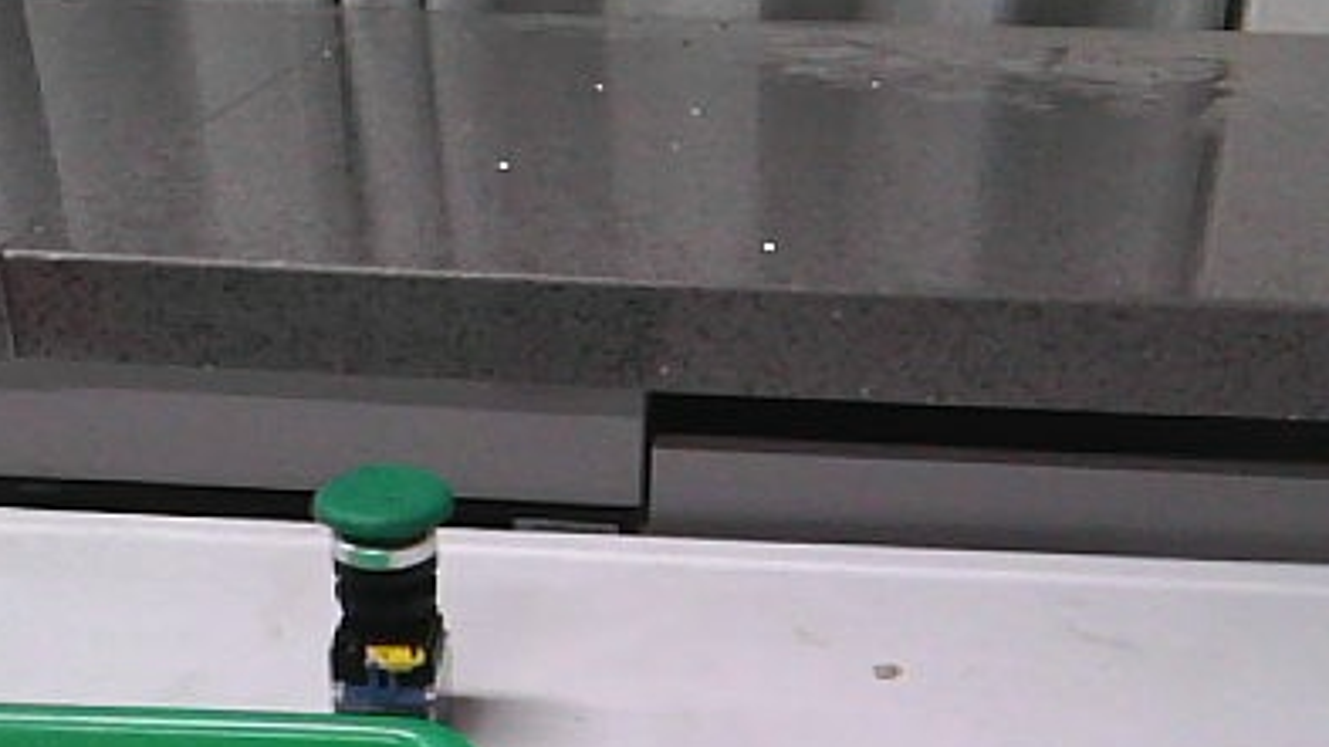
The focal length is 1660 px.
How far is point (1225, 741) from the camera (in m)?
0.49
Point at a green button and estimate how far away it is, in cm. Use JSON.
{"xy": [383, 505], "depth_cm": 44.6}
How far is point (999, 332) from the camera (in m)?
0.56
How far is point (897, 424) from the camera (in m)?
0.60
